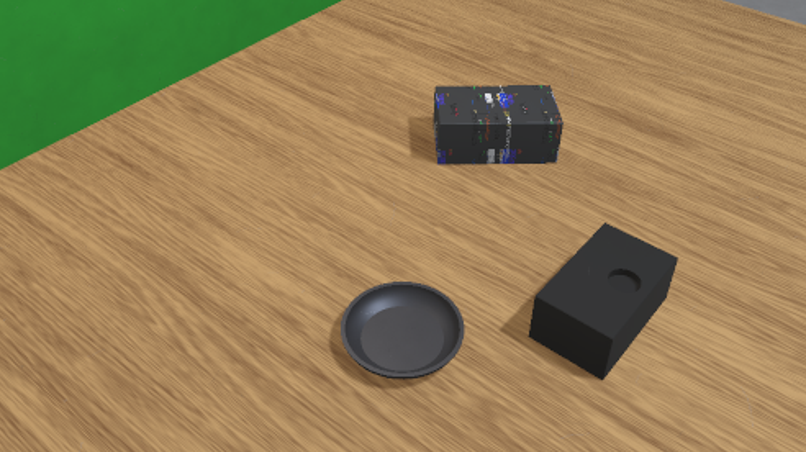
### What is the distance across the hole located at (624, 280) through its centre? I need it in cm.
2.2 cm

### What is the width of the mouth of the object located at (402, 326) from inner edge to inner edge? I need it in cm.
7.6 cm

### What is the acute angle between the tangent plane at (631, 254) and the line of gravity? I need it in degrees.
90 deg

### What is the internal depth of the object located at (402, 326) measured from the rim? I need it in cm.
1.1 cm

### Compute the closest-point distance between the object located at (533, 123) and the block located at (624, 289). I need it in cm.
12.1 cm

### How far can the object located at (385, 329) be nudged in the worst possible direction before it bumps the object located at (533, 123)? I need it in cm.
15.4 cm

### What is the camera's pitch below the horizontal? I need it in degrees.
42 deg

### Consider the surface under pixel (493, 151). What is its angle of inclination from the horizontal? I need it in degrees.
90 deg

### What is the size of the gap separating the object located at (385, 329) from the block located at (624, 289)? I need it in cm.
4.4 cm

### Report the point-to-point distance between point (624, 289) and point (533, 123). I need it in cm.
18.4 cm

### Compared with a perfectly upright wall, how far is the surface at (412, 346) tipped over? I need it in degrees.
90 deg

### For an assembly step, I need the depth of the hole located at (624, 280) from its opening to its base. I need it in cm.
0.6 cm

